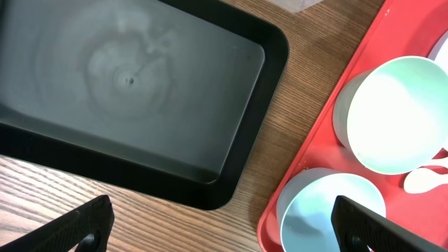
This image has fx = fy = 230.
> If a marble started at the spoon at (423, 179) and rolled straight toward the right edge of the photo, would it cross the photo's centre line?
no
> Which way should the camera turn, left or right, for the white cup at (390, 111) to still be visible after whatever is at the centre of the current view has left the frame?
right
